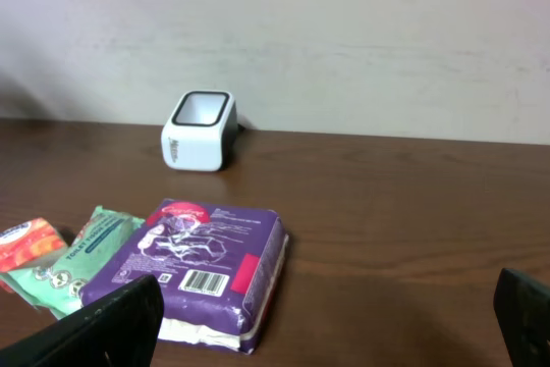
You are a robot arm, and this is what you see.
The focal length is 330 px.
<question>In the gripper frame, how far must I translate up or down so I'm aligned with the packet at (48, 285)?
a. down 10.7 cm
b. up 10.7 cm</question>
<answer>a</answer>
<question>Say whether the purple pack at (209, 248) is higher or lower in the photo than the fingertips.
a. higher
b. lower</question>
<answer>a</answer>
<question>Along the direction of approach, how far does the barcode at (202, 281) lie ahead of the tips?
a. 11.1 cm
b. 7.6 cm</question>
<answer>a</answer>
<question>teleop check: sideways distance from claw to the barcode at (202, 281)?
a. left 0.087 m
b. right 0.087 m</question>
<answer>a</answer>
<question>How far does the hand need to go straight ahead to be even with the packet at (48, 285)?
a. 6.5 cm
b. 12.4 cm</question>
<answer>b</answer>
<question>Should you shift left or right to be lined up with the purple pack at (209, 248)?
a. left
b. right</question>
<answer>a</answer>
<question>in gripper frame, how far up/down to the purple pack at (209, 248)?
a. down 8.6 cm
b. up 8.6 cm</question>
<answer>a</answer>
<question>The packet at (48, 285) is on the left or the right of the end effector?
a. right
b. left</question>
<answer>b</answer>
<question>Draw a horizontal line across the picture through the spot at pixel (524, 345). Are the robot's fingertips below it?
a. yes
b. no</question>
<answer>b</answer>
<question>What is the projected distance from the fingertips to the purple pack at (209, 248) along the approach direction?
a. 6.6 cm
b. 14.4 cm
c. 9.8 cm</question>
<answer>b</answer>
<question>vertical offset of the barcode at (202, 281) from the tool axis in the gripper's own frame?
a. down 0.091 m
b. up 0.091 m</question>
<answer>a</answer>
